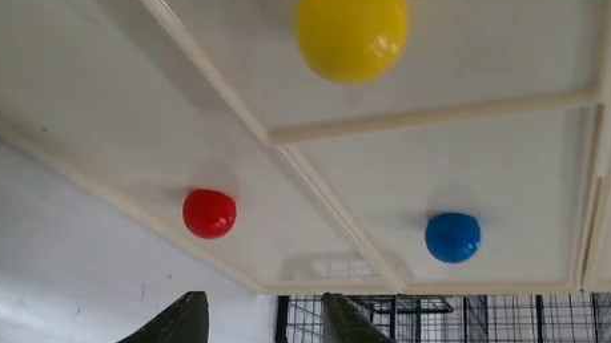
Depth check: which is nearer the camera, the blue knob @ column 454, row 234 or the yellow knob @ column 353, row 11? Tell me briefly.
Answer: The closer one is the yellow knob.
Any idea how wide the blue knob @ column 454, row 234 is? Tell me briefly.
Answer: 1.8 centimetres
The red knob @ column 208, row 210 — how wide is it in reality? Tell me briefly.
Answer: Something like 1.8 centimetres.
